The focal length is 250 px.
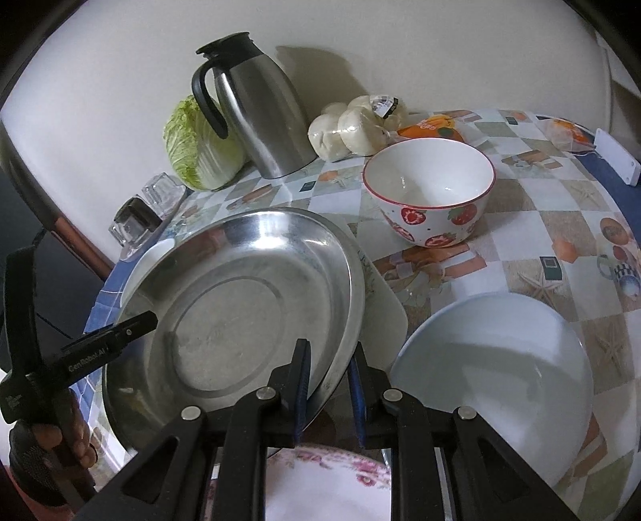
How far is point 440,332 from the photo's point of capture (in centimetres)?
11.5

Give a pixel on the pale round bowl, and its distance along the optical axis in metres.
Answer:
(497, 385), 0.122 metres

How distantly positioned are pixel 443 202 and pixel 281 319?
0.194 m

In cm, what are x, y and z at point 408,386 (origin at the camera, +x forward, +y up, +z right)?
(11.5, -5.4, 4.4)

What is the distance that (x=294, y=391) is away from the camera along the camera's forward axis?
0.080m

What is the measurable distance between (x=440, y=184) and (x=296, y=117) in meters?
0.259

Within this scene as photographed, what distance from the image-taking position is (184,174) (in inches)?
15.57

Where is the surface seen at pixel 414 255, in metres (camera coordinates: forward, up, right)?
(0.205, 0.024, 0.079)

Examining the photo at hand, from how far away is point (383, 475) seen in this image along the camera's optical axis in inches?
3.98

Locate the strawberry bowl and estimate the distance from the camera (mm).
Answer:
[431,192], 228 mm

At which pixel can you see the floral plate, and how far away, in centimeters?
(321, 489), 11.8 centimeters

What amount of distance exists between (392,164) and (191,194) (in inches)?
20.99

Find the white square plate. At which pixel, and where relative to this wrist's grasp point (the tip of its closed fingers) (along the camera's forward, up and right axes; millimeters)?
(383, 297), offset (26, 27, 37)

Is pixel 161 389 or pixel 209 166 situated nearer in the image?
pixel 161 389

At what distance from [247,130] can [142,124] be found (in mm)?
422

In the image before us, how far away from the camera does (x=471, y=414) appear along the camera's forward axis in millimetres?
61

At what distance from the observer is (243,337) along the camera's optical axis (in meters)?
0.171

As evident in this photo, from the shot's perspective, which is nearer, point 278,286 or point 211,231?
point 278,286

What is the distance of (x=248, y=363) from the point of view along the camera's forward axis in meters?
0.157

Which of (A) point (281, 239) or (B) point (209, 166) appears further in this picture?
(B) point (209, 166)

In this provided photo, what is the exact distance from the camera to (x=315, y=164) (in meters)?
0.369
